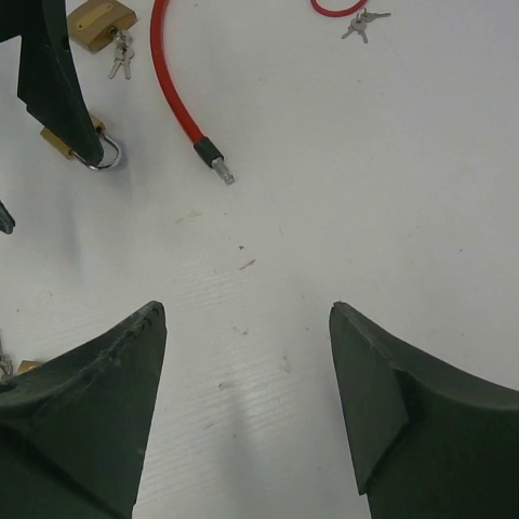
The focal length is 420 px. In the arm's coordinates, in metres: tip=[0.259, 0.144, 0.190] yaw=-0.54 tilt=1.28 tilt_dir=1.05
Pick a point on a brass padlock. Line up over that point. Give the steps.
Brass padlock: at (95, 21)
Where the gripper would land: (264, 378)
Error right in the image ≈ -0.176 m
Error up in the image ≈ 0.366 m
Image right, in the arm's axes = (cos(yaw), sin(yaw)) = (cos(-0.54), sin(-0.54)) = (0.858, -0.514)
Image up, in the arm's axes = (-sin(yaw), cos(yaw)) = (0.514, 0.858)
Move = error right · image right + error up · image up = -0.176 · (0.858, -0.514) + 0.366 · (0.514, 0.858) = (0.037, 0.404) m
New position = tip + move = (0.259, 0.144) + (0.037, 0.404) = (0.296, 0.548) m
Length of the move = √(0.037² + 0.404²) = 0.406 m
Lined up already (within 0.02 m)? 0.406 ≥ 0.02, so no
